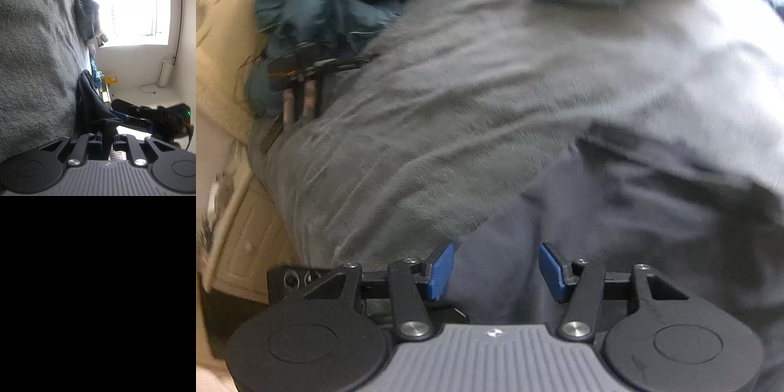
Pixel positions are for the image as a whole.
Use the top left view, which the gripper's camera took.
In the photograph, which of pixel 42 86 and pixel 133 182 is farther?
pixel 42 86

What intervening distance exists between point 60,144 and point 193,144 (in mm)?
2617

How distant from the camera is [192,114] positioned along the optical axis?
6.253 feet

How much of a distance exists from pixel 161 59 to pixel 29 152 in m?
3.029

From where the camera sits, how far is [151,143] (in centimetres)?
7.6

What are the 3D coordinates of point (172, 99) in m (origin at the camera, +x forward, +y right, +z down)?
(2.441, 1.906, 0.022)

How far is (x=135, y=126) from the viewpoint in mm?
207

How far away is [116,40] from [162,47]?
3.769 feet

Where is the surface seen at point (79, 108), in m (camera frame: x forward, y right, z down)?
(0.205, -0.035, 0.020)

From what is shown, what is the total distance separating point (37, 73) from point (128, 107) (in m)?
0.150

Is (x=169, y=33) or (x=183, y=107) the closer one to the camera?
(x=183, y=107)

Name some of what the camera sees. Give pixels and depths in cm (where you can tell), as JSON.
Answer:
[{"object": "dark garment", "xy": [89, 105]}, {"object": "bed", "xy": [31, 75], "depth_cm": 7.9}]

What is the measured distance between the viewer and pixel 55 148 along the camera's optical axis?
0.258ft

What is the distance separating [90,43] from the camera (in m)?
0.602

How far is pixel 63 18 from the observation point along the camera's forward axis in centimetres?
18.2

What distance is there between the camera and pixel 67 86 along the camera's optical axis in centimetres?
16.5

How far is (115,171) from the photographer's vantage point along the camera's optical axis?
5.0 centimetres

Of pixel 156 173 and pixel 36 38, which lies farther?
pixel 36 38
